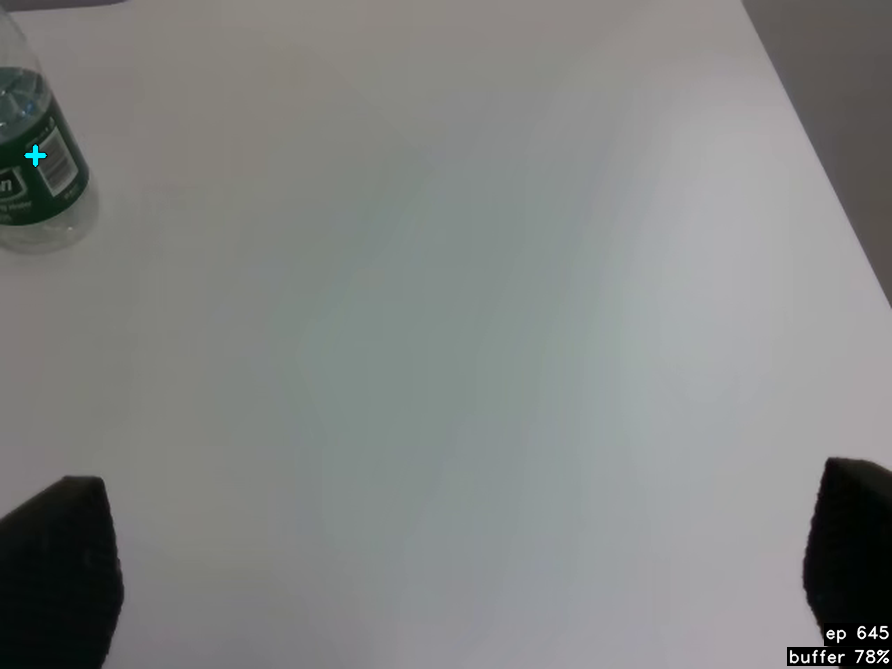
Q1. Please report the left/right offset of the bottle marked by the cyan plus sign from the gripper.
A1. Left 0.186 meters

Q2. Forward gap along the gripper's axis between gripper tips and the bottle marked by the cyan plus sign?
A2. Roughly 0.285 meters

